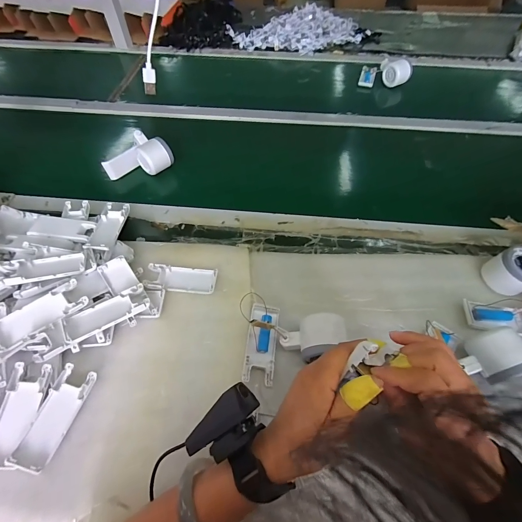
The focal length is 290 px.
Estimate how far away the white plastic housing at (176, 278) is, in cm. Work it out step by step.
Endpoints: (148, 269), (217, 276)
Real size ≈ 10.4 cm
Size in the image = √((217 - 148)² + (276 - 269)²) = 69 px
Distance = focal length · real size / size in the image = 290 · 10.4 / 69 = 43.7 cm
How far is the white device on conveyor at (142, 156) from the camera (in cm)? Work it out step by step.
Endpoints: (112, 180), (158, 137)
Real size ≈ 12.6 cm
Size in the image = √((158 - 112)² + (180 - 137)²) = 63 px
Distance = focal length · real size / size in the image = 290 · 12.6 / 63 = 58.0 cm
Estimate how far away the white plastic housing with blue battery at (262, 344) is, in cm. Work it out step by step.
Endpoints: (256, 302), (247, 382)
Real size ≈ 10.6 cm
Size in the image = √((256 - 247)² + (382 - 302)²) = 81 px
Distance = focal length · real size / size in the image = 290 · 10.6 / 81 = 38.0 cm
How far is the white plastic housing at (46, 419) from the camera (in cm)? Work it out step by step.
Endpoints: (90, 372), (27, 472)
Real size ≈ 13.6 cm
Size in the image = √((90 - 27)² + (472 - 372)²) = 118 px
Distance = focal length · real size / size in the image = 290 · 13.6 / 118 = 33.4 cm
